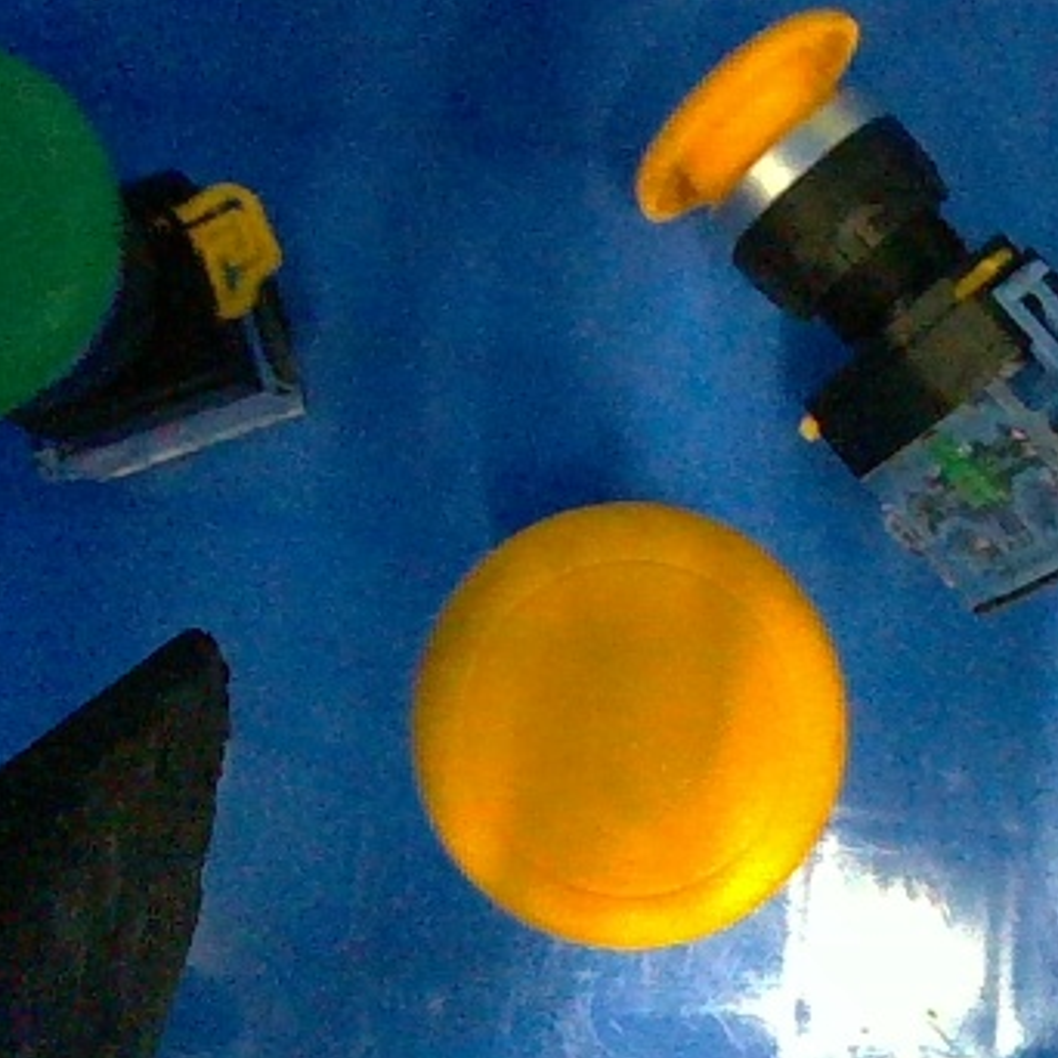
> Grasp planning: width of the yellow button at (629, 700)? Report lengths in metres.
0.038 m.
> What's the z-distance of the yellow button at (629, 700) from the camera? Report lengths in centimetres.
10.7 cm.
